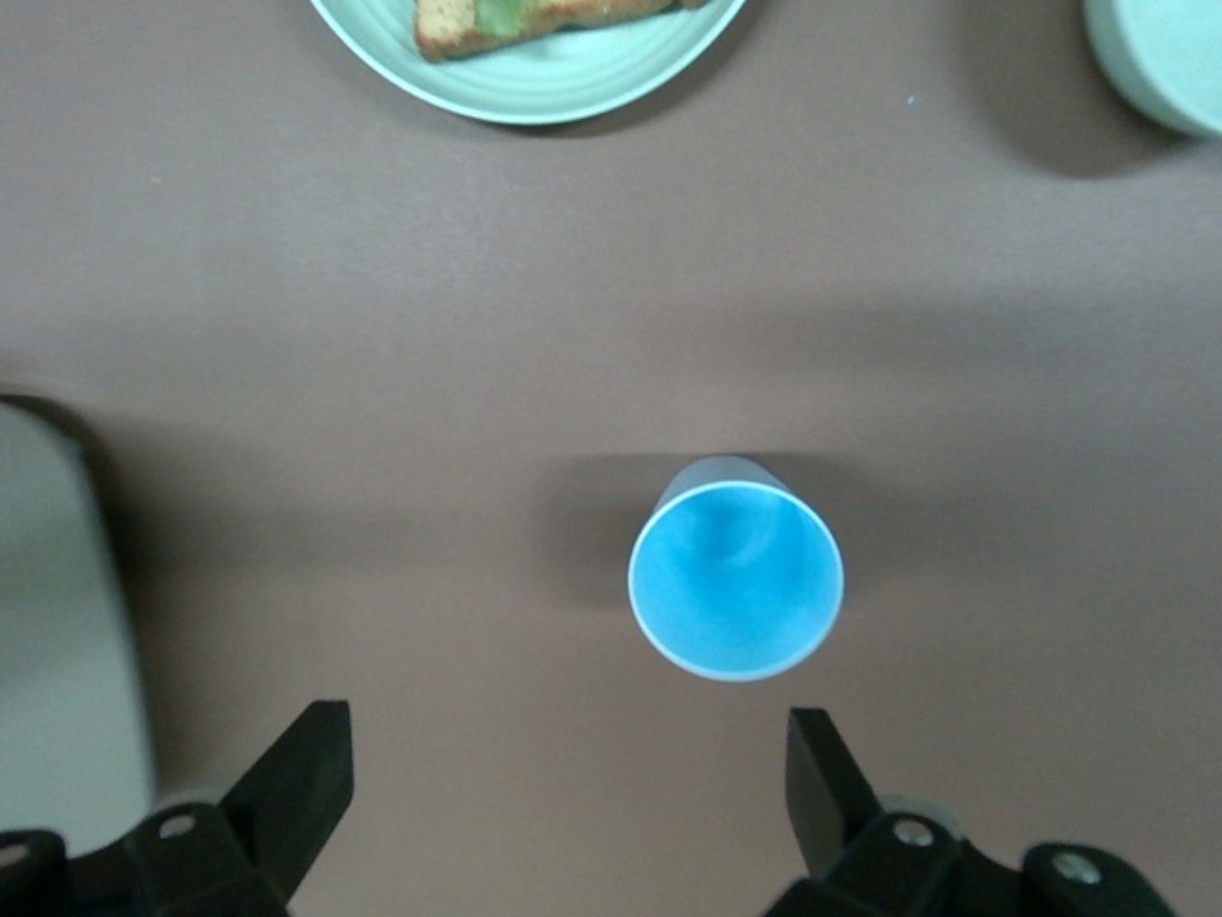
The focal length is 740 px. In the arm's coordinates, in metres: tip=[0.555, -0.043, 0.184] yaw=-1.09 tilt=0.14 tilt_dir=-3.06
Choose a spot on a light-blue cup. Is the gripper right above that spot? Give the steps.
Light-blue cup: pixel (736, 572)
Where the gripper would land: (616, 512)
Offset right in the image ≈ 0.054 m
Offset up in the image ≈ -0.026 m
Image right, in the arm's axes = (cos(yaw), sin(yaw)) = (cos(-1.09), sin(-1.09)) = (0.462, -0.887)
Image up, in the arm's axes = (-sin(yaw), cos(yaw)) = (0.887, 0.462)
Move = offset right × image right + offset up × image up = 0.054 × (0.462, -0.887) + (-0.026) × (0.887, 0.462) = (0.002, -0.060) m
Goal = tip + move = (0.555, -0.043) + (0.002, -0.060) = (0.557, -0.103) m
Distance to move = √(0.002² + (-0.060)²) = 0.060 m
Lined up (within 0.02 m)? 0.060 ≥ 0.02, so no
